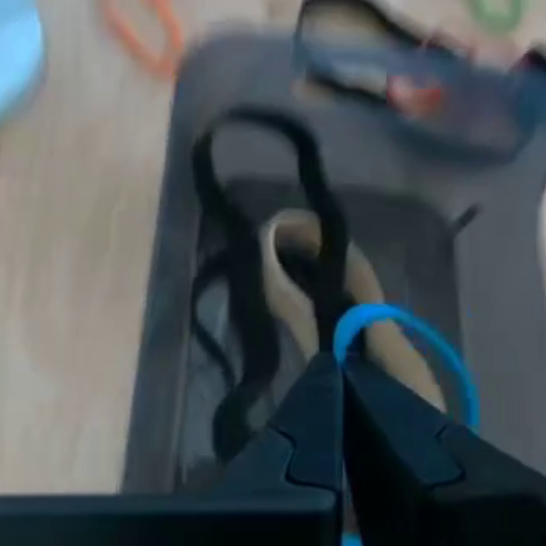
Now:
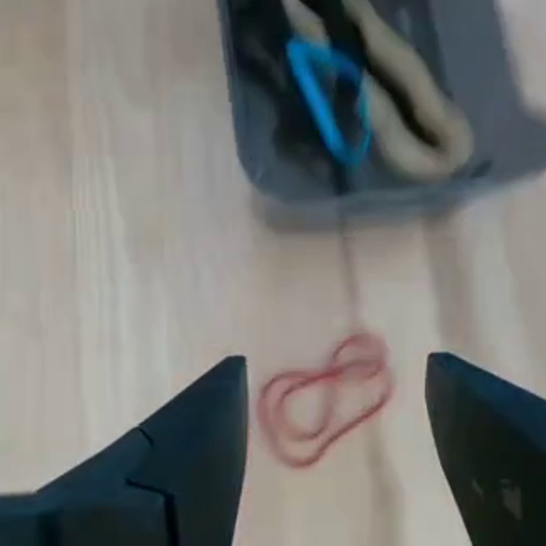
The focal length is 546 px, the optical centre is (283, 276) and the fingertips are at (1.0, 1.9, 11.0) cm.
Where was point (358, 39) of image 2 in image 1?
[359, 341]
